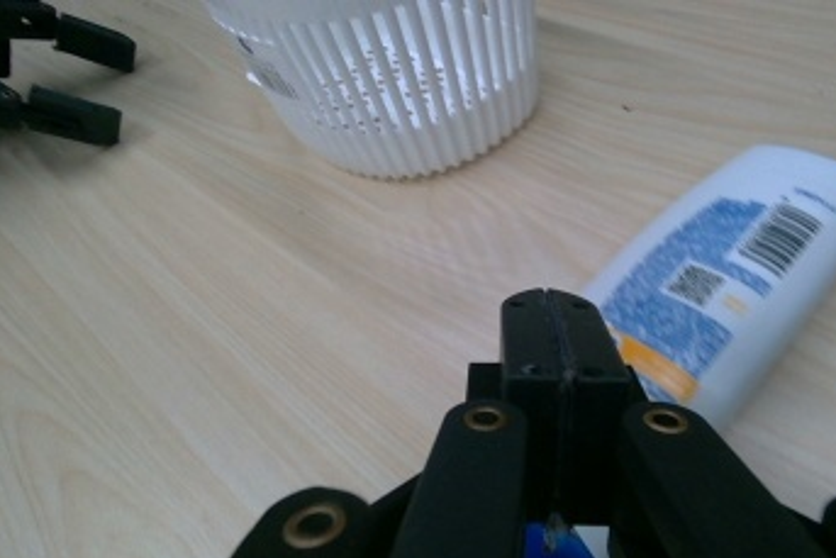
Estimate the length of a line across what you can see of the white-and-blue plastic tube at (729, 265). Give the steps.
True span ≈ 5.5 cm
Endpoints: (662, 215), (800, 318)
Apparent span = sqrt((800 - 662)^2 + (318 - 215)^2) = 172 px
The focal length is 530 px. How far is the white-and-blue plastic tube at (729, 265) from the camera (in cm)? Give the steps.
Depth = focal length * true span / apparent span = 530 * 5.5 / 172 = 16.9 cm
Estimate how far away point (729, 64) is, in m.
0.261
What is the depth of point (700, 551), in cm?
4.9
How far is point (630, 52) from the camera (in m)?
0.280
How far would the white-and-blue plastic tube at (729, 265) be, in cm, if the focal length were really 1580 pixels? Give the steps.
Depth = focal length * true span / apparent span = 1580 * 5.5 / 172 = 50.5 cm
